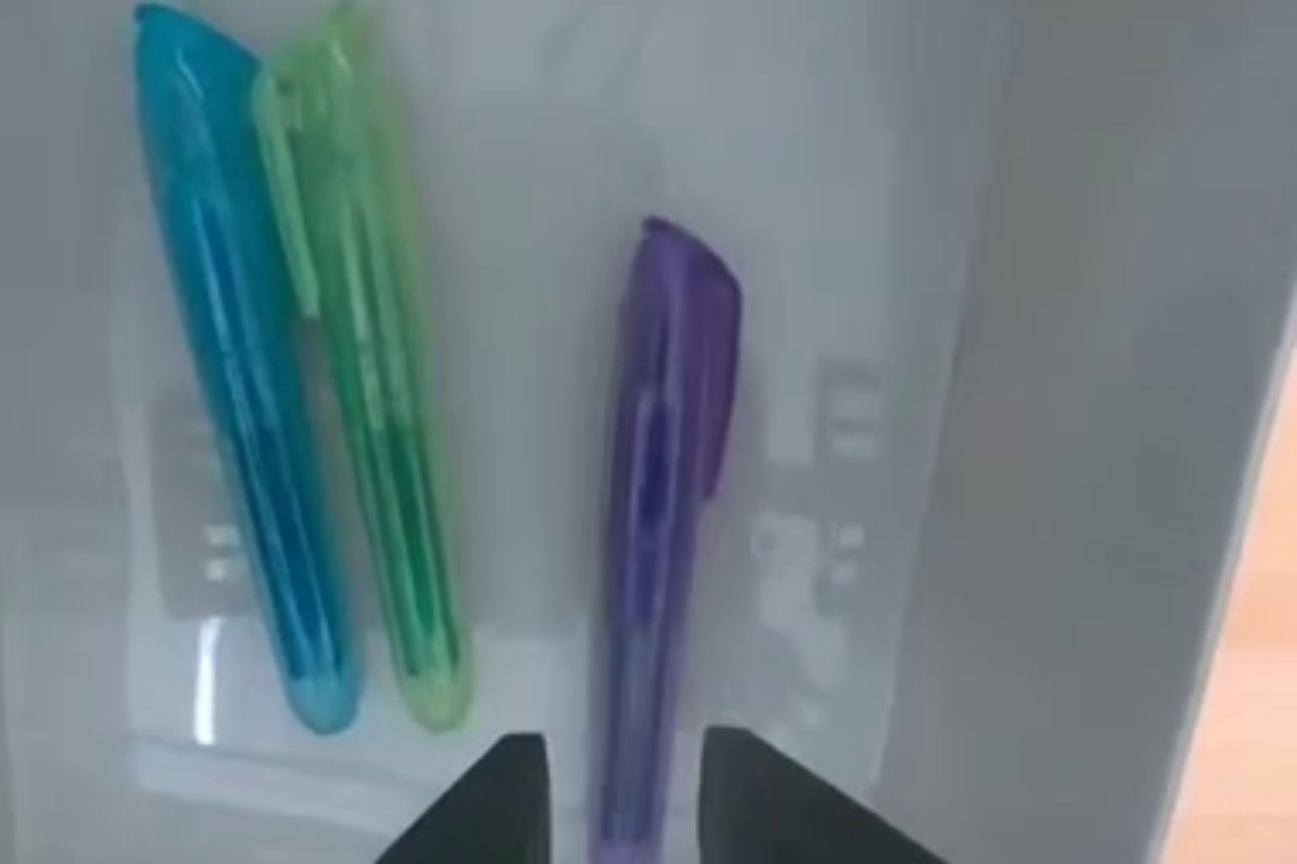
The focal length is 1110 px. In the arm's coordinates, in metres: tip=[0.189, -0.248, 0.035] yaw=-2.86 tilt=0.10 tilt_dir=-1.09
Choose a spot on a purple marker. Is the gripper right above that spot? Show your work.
Purple marker: at (663, 428)
Going straight down, the gripper lands at: (607, 637)
Error right in the image ≈ 0.006 m
Error up in the image ≈ 0.028 m
Image right, in the arm's axes = (cos(yaw), sin(yaw)) = (cos(-2.86), sin(-2.86)) = (-0.961, -0.278)
Image up, in the arm's axes = (-sin(yaw), cos(yaw)) = (0.278, -0.961)
Move = error right × image right + error up × image up = 0.006 × (-0.961, -0.278) + 0.028 × (0.278, -0.961) = (0.002, -0.029) m
New position = tip + move = (0.189, -0.248) + (0.002, -0.029) = (0.191, -0.277) m
Length of the move = √(0.002² + (-0.029)²) = 0.029 m
Lined up (within 0.02 m)? 0.029 ≥ 0.02, so no
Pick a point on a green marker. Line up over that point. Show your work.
Green marker: at (322, 100)
Going straight down, the gripper lands at: (607, 637)
Error right in the image ≈ -0.037 m
Error up in the image ≈ 0.068 m
Image right, in the arm's axes = (cos(yaw), sin(yaw)) = (cos(-2.86), sin(-2.86)) = (-0.961, -0.278)
Image up, in the arm's axes = (-sin(yaw), cos(yaw)) = (0.278, -0.961)
Move = error right × image right + error up × image up = -0.037 × (-0.961, -0.278) + 0.068 × (0.278, -0.961) = (0.054, -0.055) m
New position = tip + move = (0.189, -0.248) + (0.054, -0.055) = (0.243, -0.303) m
Length of the move = √(0.054² + (-0.055)²) = 0.077 m
Lined up before the move (within 0.02 m)? 0.077 ≥ 0.02, so no
